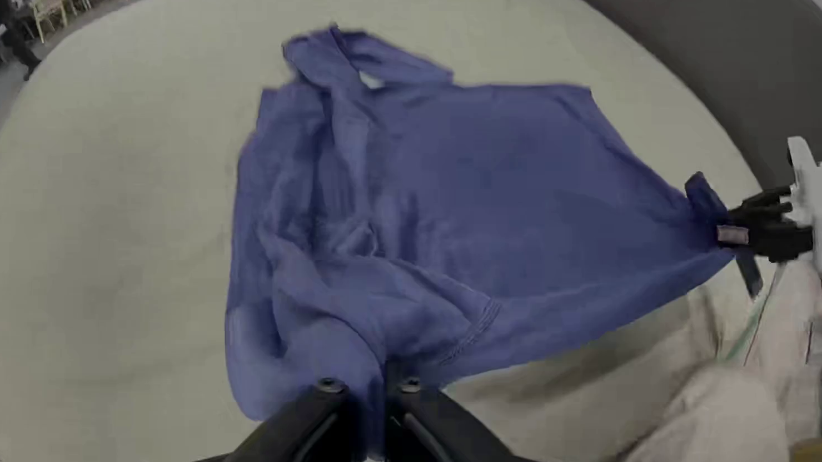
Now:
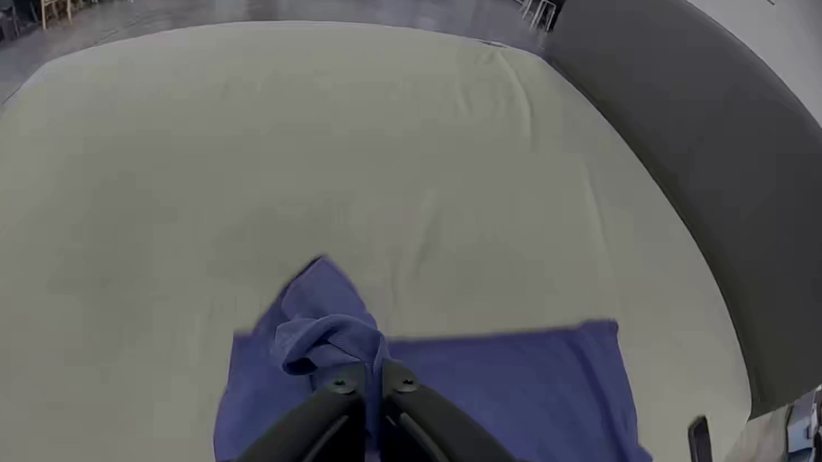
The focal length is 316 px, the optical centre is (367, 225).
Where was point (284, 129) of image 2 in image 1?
[297, 10]
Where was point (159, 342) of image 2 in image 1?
[204, 132]
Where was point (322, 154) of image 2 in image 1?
[331, 17]
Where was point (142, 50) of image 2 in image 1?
[159, 0]
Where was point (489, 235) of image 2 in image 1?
[480, 50]
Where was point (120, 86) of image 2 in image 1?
[147, 22]
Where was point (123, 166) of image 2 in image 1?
[163, 55]
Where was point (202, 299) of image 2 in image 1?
[242, 99]
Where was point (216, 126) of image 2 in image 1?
[240, 18]
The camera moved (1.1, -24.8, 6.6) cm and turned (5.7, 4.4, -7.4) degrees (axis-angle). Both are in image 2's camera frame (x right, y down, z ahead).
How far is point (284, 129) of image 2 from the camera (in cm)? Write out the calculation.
Match in image 1: (297, 10)
Lens distortion: too large to triangulate
Depth ≈ 52.9 cm
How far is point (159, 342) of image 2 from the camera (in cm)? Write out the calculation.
Match in image 1: (204, 132)
Lens distortion: too large to triangulate
Depth ≈ 29.6 cm
